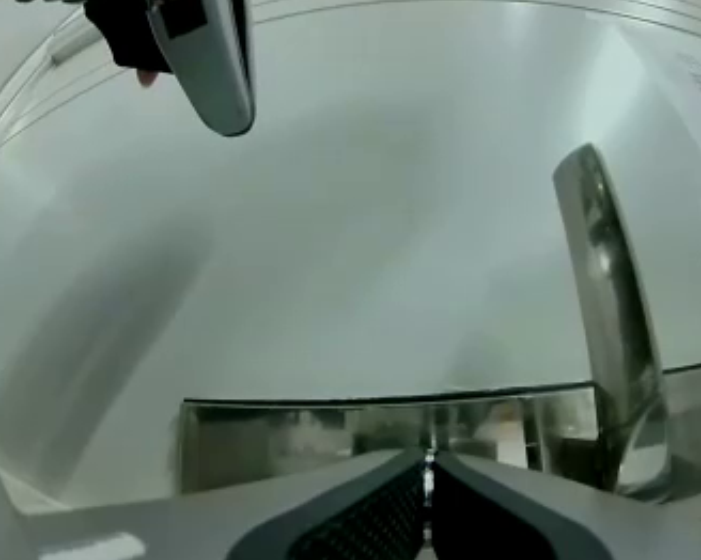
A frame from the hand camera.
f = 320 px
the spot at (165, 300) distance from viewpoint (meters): 0.216
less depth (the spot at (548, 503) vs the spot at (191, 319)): spot at (548, 503)
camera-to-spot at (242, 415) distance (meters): 0.168
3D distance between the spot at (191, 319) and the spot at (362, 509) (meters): 0.168
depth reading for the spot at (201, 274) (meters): 0.216
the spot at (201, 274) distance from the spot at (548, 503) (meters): 0.221
